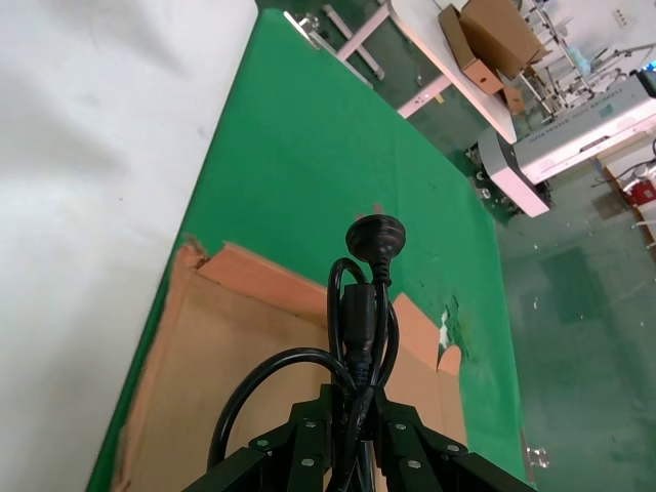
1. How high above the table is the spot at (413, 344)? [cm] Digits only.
3
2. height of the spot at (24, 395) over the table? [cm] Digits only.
0
